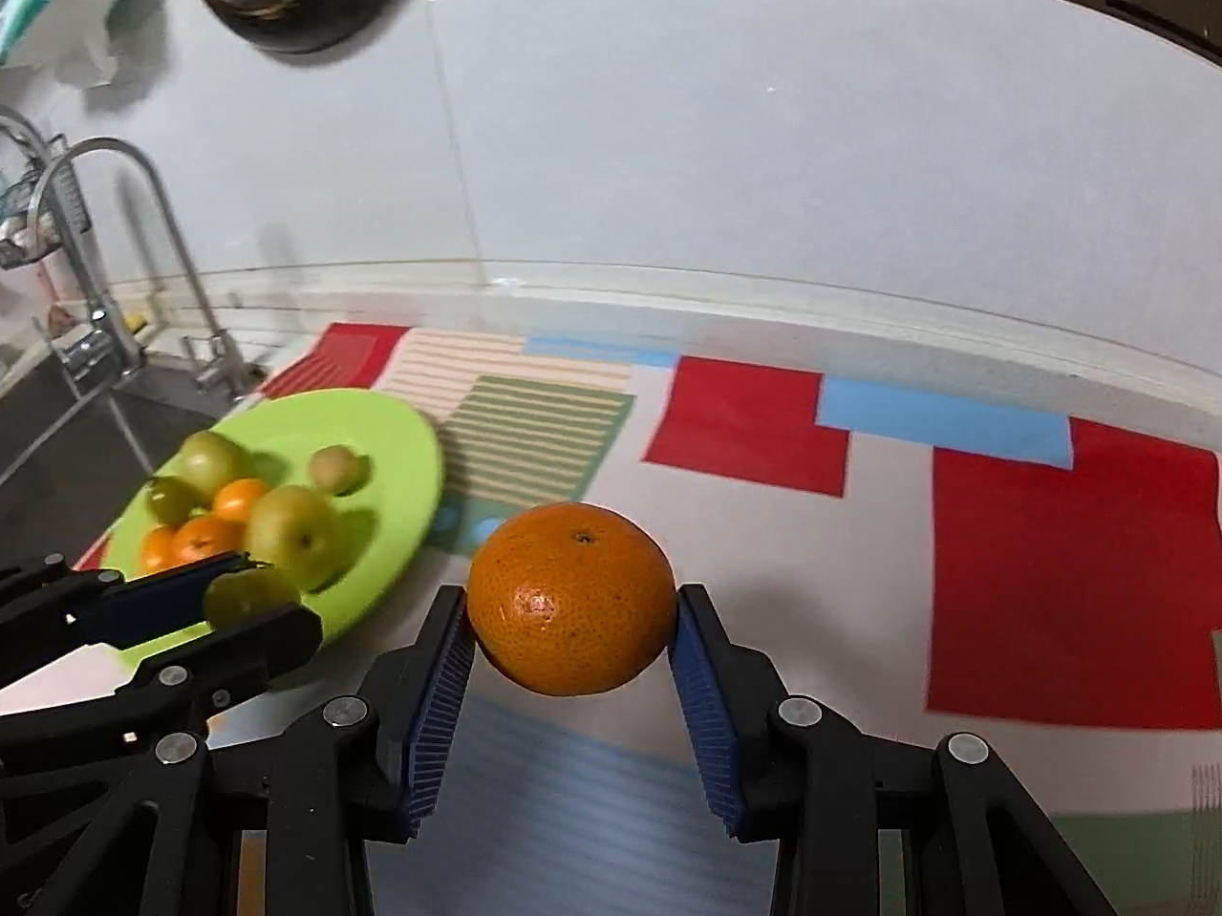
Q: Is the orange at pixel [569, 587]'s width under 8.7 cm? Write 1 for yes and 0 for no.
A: 1
